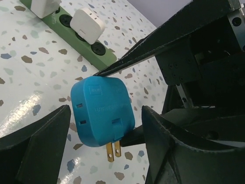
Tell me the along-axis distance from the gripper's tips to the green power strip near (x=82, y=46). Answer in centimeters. Around 21.9 centimetres
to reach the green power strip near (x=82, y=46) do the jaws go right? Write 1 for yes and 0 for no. 0
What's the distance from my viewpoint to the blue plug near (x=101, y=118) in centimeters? Around 13.3 centimetres
